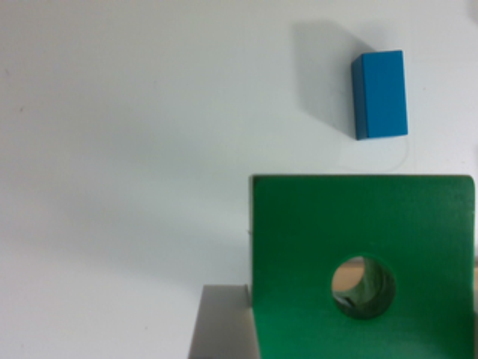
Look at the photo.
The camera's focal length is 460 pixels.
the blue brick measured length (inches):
2.3
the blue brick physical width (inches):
1.4
